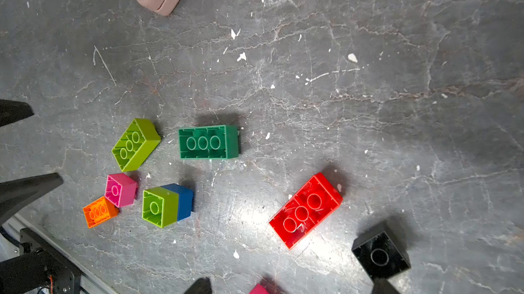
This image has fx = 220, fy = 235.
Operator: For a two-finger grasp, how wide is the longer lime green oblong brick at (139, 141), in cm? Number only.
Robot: 4.0
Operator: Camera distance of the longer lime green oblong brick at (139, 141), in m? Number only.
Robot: 0.273
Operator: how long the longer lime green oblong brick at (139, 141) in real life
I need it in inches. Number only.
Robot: 2.8
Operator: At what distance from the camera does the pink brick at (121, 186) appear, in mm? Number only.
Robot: 291
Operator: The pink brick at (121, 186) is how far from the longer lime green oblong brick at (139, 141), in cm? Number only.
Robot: 6.7
